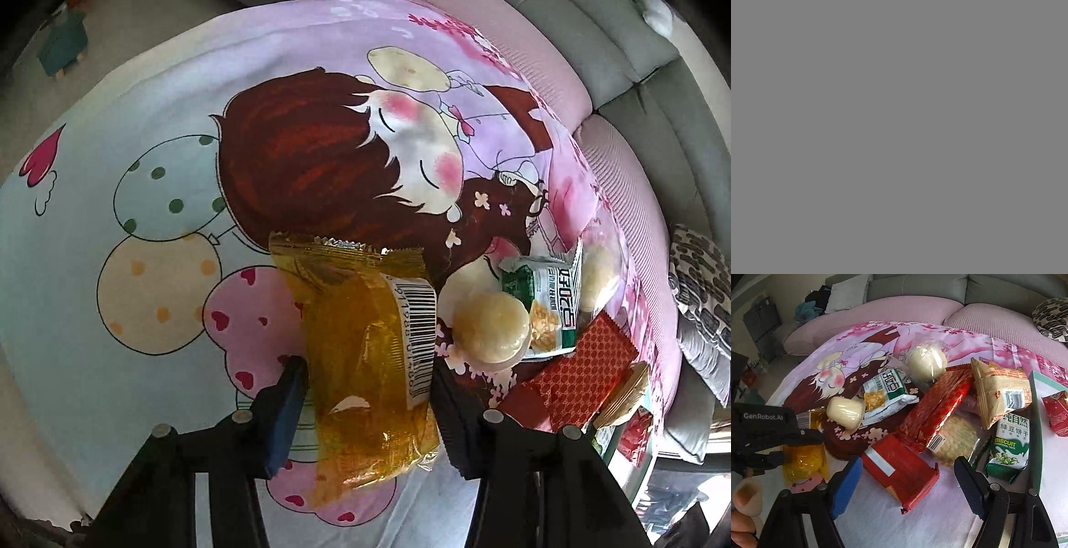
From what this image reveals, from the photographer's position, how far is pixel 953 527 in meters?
0.092

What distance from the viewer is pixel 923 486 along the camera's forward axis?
10.4 cm

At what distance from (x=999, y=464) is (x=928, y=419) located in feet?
0.259

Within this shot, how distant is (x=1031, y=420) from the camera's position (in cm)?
11.6

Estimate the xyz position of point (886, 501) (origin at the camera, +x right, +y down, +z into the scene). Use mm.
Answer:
(-13, 86, 120)

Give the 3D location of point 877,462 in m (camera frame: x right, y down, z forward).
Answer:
(-0.020, 0.045, 0.123)

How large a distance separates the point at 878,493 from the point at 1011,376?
178 millimetres

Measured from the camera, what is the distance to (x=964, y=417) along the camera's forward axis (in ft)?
0.511

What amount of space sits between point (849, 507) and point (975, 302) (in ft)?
3.406

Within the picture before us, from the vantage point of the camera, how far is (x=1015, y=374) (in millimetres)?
117

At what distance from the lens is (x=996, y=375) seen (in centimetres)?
10.7

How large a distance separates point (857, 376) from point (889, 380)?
0.083 m

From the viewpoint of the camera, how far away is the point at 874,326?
0.391 meters

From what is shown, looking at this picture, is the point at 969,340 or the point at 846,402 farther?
the point at 969,340

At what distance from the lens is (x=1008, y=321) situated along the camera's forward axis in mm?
322

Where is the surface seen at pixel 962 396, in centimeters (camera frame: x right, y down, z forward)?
(6.0, -1.5, 13.1)

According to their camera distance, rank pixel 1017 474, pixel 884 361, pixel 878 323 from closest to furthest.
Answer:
1. pixel 1017 474
2. pixel 884 361
3. pixel 878 323

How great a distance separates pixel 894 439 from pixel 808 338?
1063mm

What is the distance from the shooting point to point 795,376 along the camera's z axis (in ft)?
0.966

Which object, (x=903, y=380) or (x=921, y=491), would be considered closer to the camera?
(x=921, y=491)

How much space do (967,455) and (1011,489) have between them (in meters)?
0.066

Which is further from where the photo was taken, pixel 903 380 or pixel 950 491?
pixel 903 380

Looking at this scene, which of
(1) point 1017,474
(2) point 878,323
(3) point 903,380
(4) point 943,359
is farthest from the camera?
(2) point 878,323
